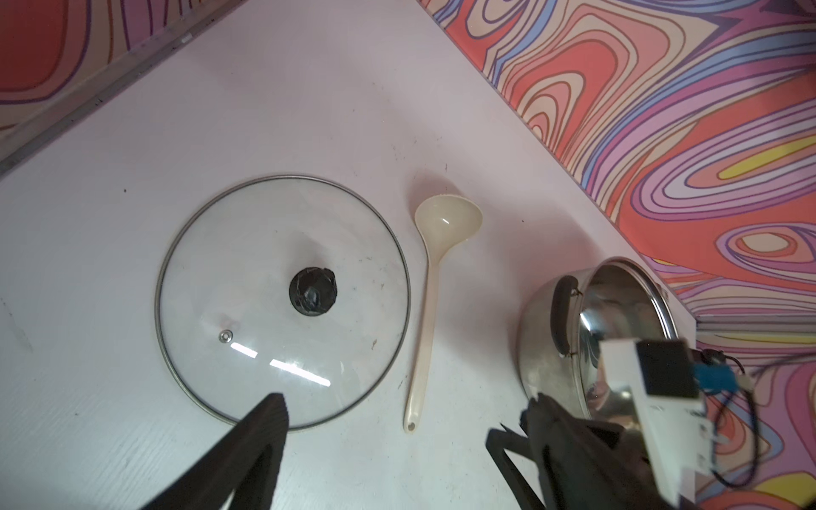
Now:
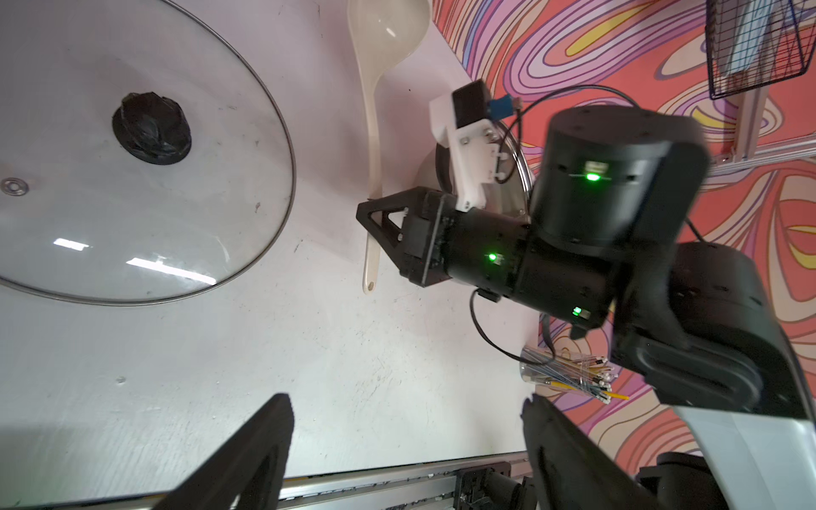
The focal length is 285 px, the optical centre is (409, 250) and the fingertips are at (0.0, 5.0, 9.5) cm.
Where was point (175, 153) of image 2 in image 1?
[324, 311]
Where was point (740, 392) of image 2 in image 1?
out of view
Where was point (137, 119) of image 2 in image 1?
[305, 290]
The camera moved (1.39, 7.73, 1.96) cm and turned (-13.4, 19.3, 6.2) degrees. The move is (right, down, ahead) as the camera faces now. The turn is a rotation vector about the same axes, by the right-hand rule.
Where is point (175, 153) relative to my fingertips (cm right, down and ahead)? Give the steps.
Same point in image 1: (324, 311)
Lens distortion: small, but non-square pixels can throw off triangulation
Depth by eye: about 21.6 cm
Right of the camera: about -17.8 cm
Down from the camera: about -6.9 cm
Offset = (right, down, depth) - fingertips = (-17.8, -6.9, 21.6) - (0.0, 5.0, 9.5) = (-17.8, -11.9, 12.1) cm
If I closed now, would that point be between the fingertips? no
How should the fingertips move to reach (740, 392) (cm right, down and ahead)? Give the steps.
Same point in image 1: out of view, so can't triangulate
Depth by eye: about 14.0 cm
Right of the camera: about 16.3 cm
Down from the camera: about 6.6 cm
Offset = (right, down, depth) - fingertips = (16.3, 6.6, 14.0) - (0.0, 5.0, 9.5) = (16.3, 1.6, 4.5) cm
If I closed now, would that point be between the fingertips? no
